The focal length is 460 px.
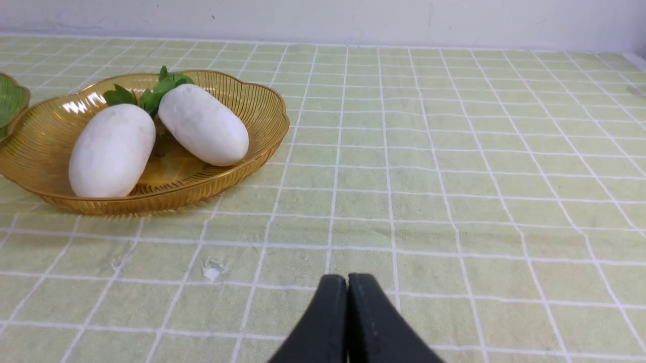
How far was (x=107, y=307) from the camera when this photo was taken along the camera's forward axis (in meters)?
0.292

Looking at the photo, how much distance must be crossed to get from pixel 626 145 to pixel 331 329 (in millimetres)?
498

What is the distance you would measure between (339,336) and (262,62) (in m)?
0.627

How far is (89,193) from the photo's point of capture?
0.347 meters

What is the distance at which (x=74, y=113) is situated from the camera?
459 mm

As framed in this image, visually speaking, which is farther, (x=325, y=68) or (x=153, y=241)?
(x=325, y=68)

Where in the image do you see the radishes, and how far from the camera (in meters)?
[111, 150], 0.361 meters

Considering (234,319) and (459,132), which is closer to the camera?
(234,319)

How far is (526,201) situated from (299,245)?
0.652 ft

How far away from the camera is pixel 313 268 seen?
0.322 m

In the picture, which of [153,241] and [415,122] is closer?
[153,241]

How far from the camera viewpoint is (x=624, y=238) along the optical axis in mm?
354

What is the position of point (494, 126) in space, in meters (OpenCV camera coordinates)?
(0.179, -0.070, 0.508)

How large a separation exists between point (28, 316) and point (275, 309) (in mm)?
153

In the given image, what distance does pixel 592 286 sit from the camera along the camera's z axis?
312 mm

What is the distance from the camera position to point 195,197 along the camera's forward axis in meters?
0.352

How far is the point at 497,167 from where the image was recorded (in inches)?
17.17

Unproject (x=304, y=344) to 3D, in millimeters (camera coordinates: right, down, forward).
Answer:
(-5, 28, 82)
